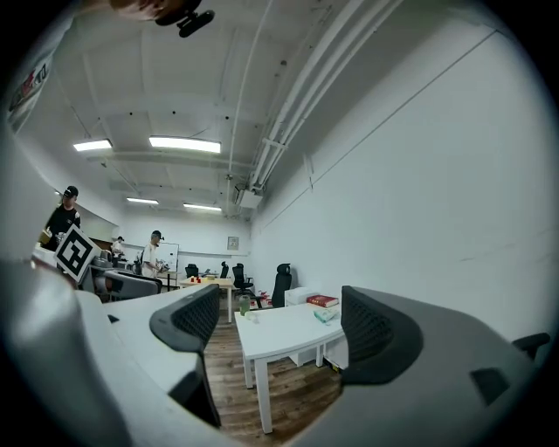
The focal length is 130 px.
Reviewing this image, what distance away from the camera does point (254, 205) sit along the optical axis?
12.979 ft

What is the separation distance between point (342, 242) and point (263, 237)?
2.728 metres

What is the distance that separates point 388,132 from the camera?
2.415ft

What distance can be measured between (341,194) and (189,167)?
3.572 meters

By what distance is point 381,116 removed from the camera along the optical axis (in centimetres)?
76.4

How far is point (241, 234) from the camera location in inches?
214.33

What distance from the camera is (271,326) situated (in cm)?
71.2

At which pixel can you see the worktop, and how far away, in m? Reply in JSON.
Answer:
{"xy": [286, 332], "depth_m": 0.642}

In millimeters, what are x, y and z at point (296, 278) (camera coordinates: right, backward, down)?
(273, -1849, 821)

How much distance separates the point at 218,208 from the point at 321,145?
12.092 ft

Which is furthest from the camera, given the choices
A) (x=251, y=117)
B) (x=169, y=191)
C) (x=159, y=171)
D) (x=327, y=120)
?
(x=169, y=191)

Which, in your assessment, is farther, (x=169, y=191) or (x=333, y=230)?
(x=169, y=191)

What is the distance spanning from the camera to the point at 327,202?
1419 millimetres

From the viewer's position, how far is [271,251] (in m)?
2.973

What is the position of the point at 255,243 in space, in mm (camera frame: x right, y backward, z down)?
(-785, -4608, 717)

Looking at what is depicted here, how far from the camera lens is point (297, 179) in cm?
214.0

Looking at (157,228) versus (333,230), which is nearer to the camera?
(333,230)

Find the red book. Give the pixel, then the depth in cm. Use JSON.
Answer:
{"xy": [325, 300], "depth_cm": 108.4}

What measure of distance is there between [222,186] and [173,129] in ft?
7.205
